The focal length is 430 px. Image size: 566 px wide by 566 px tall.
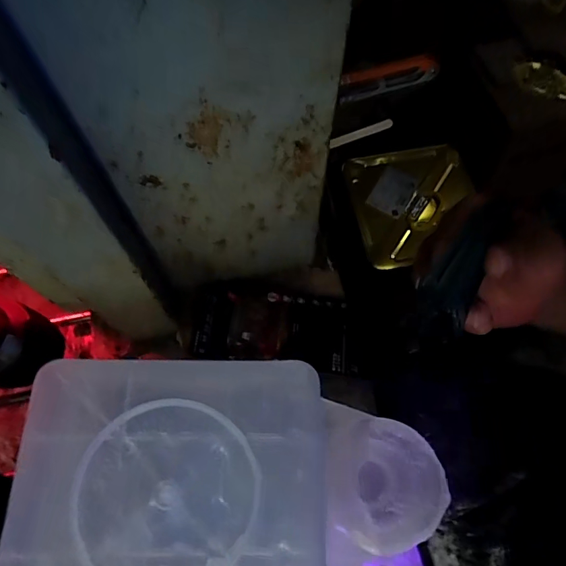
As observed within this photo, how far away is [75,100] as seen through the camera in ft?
0.66

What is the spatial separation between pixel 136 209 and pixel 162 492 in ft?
0.57

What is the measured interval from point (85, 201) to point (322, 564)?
0.21m

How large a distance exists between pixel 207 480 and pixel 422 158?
0.75m

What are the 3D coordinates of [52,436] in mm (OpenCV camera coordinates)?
(-113, 75, 211)

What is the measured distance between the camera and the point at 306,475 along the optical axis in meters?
0.21

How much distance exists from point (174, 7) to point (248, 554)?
0.776ft

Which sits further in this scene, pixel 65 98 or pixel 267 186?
pixel 267 186

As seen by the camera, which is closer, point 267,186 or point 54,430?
point 54,430

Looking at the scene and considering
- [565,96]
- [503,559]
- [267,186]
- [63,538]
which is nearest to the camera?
[63,538]

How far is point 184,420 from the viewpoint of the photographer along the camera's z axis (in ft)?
0.71

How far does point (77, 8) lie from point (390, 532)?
34.5cm

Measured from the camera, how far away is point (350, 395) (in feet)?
1.24

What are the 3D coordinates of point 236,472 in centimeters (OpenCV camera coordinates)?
(-2.3, 9.3, 21.0)

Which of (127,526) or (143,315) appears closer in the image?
(127,526)

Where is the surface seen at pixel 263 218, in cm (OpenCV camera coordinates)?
(-1.5, -5.0, 33.4)

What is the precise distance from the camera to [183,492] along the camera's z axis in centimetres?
20.7

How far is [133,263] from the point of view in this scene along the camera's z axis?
0.918 feet

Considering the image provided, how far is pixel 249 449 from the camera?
0.21 m

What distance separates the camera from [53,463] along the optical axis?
0.21 metres

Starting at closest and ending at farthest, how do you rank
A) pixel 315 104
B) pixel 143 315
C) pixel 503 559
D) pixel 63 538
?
pixel 63 538 → pixel 315 104 → pixel 143 315 → pixel 503 559

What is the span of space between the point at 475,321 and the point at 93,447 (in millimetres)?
213

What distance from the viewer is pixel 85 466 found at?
20.6 cm
